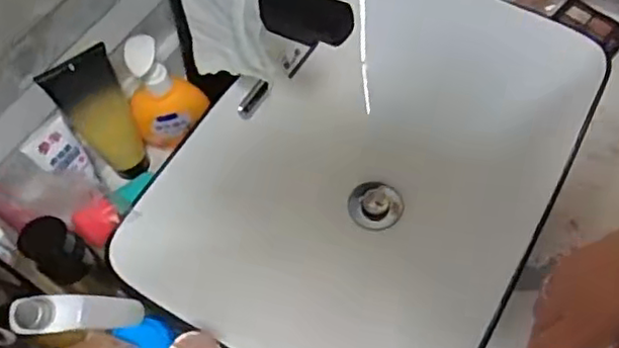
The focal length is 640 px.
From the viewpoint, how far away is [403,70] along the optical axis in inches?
29.05

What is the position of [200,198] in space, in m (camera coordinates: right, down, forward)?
(-0.105, 0.024, 0.638)

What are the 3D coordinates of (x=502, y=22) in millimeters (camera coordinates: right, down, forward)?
(212, -166, 686)

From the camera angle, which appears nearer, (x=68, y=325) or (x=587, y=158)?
(x=68, y=325)

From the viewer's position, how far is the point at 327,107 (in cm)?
71.0

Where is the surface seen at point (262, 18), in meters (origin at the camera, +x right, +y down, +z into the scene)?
(-0.036, -0.121, 0.506)

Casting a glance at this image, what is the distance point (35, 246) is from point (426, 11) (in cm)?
45.5

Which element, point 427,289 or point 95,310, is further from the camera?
point 427,289

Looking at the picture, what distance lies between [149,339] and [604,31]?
59.1 cm

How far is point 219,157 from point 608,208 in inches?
15.73

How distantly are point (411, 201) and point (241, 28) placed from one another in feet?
0.961

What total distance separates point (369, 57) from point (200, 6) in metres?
0.249

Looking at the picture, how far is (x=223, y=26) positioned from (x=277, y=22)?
2.67 inches

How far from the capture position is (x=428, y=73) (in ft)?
2.395

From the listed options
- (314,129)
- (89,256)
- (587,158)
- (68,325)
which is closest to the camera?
(68,325)

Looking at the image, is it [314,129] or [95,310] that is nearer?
[95,310]

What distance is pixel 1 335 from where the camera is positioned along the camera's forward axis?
1.444ft

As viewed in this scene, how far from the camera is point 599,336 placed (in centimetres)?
32.0

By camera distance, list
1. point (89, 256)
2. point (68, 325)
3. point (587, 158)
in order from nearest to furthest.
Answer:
point (68, 325), point (89, 256), point (587, 158)

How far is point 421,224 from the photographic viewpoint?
0.706 meters

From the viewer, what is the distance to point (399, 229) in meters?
0.704

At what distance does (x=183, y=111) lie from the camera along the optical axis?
63.9cm

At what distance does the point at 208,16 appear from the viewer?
54.8cm
